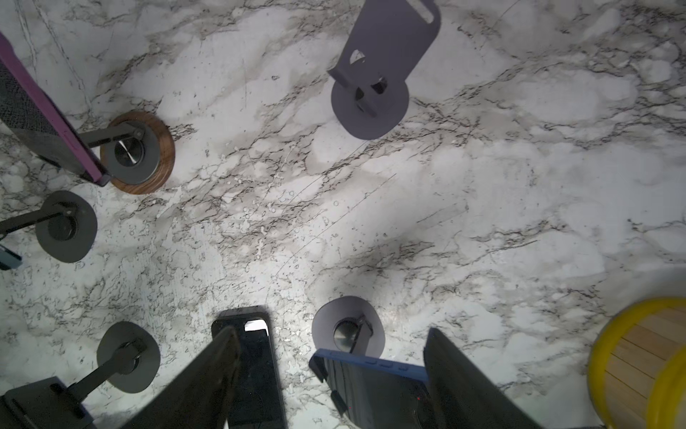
Along the gripper's pointing direction, how far is the fingertip plane from the phone?
1: 2.4 inches
2: 3.7 inches
3: 1.6 inches
4: 5.6 inches
2
What vertical correction in the tool frame aligns the tool tip with the phone?
1: down 9.5 inches
2: up 9.5 inches
1
With respect to the gripper, is the phone located on the left or on the right?
1: right
2: left
2
